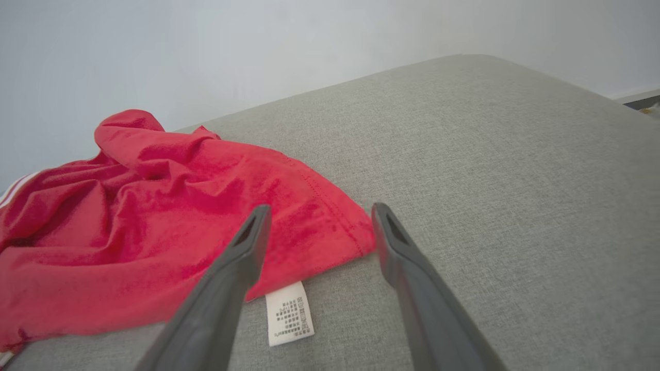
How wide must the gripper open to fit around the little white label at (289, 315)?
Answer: 0.026 m
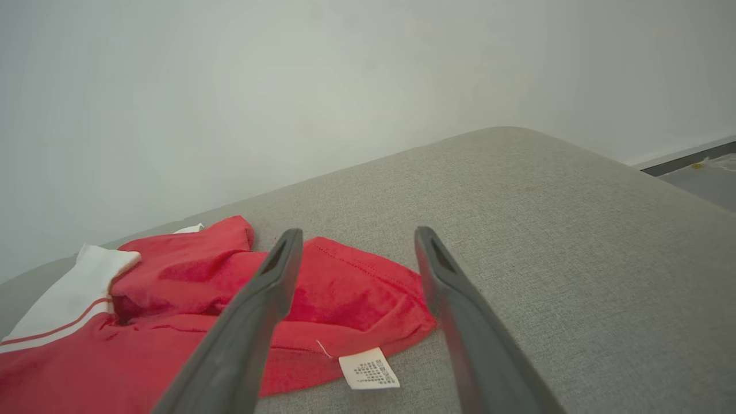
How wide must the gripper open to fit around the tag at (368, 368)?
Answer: 0.028 m
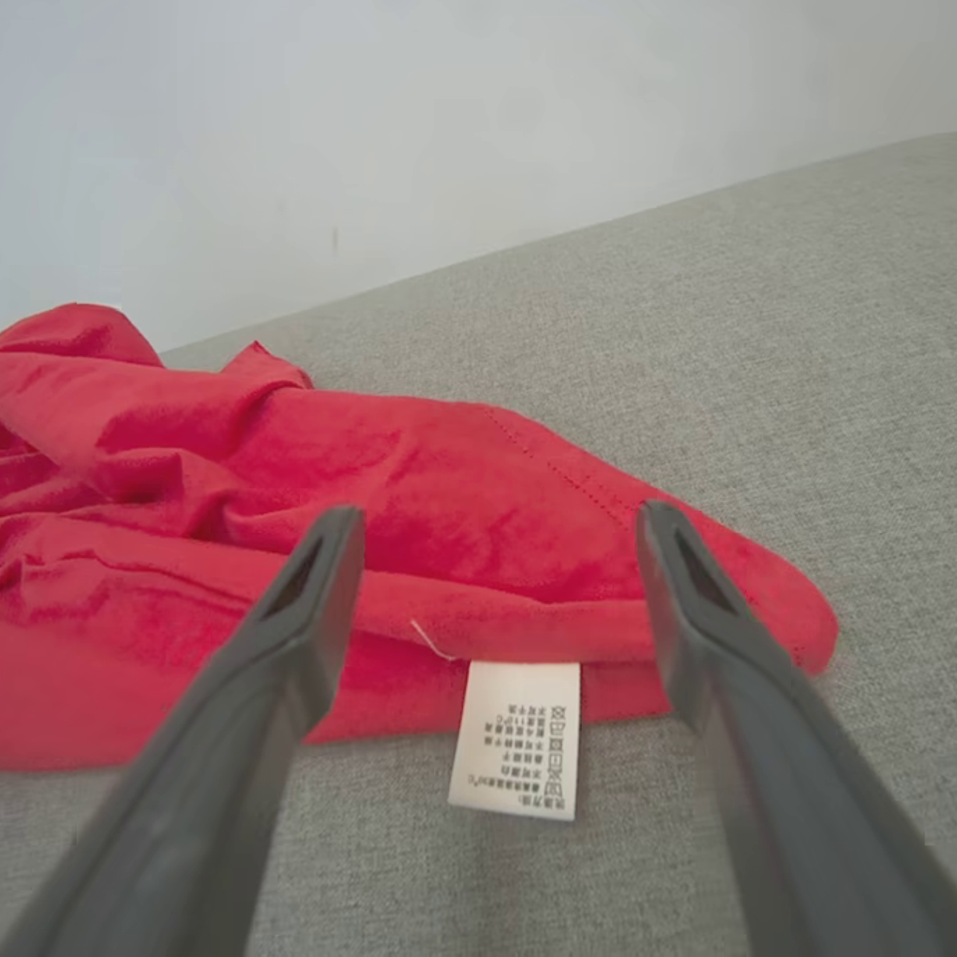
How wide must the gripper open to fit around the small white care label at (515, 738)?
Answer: 0.027 m
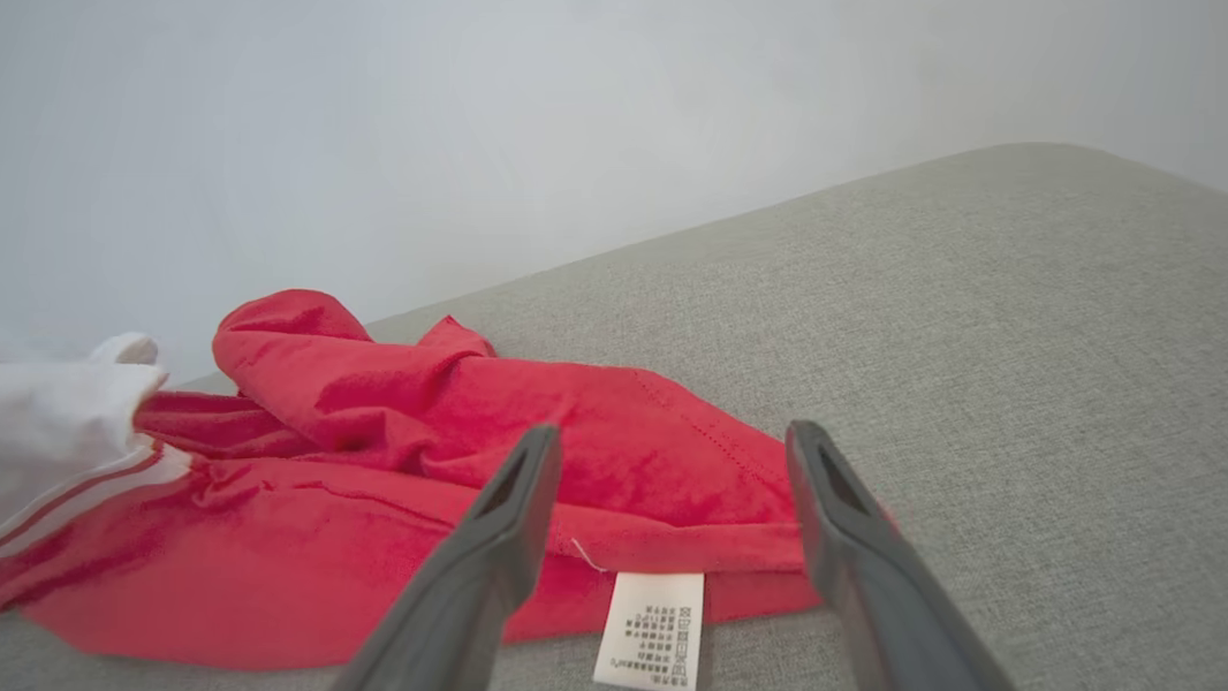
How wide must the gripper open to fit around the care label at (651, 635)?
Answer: 0.028 m
